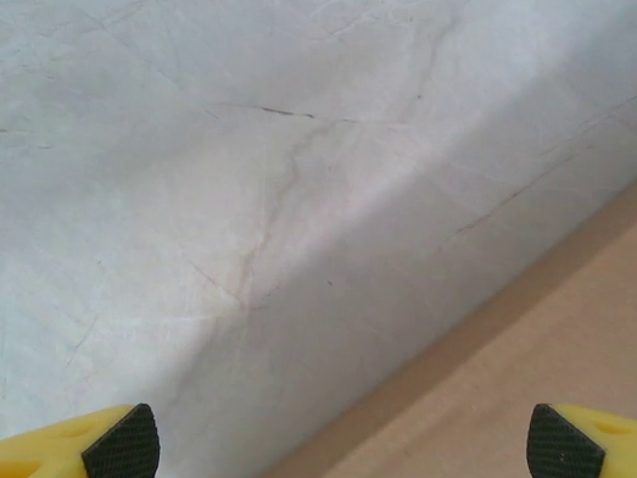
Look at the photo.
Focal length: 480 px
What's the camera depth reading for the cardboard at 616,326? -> It's 13.0 cm away.
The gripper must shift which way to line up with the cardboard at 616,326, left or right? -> Confirmed: right.
